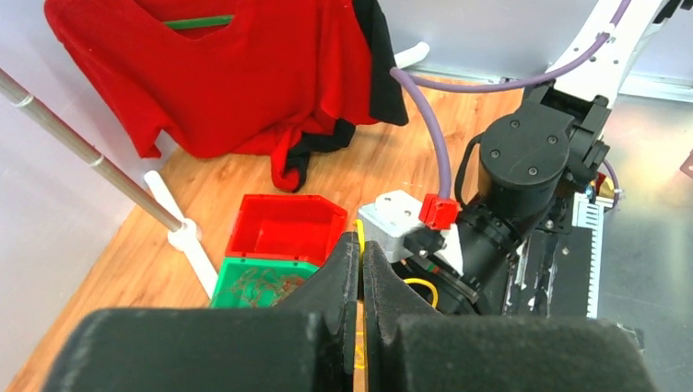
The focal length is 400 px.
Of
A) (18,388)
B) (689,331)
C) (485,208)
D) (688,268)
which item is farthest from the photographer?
(18,388)

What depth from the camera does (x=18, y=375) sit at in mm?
690

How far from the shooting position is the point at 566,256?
63.0 centimetres

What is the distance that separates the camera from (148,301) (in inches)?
28.44

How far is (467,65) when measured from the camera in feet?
3.049

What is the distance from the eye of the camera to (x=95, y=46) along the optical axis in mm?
581

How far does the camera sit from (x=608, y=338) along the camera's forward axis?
0.033m

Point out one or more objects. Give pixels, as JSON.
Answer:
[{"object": "yellow cable", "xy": [359, 230]}]

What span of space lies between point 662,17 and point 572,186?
250 mm

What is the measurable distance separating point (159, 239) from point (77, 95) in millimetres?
290

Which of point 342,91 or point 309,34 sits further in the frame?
point 342,91

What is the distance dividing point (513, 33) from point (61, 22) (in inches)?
31.23

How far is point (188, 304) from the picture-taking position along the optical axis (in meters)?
0.706

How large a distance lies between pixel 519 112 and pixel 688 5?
29.8 cm

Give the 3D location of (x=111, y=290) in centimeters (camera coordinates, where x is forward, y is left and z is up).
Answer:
(74.8, 43.5, -17.5)

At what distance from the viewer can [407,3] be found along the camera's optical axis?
2.795 feet

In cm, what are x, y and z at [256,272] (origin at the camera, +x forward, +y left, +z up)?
(65.2, 14.5, -12.5)

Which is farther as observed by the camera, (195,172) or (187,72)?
(195,172)
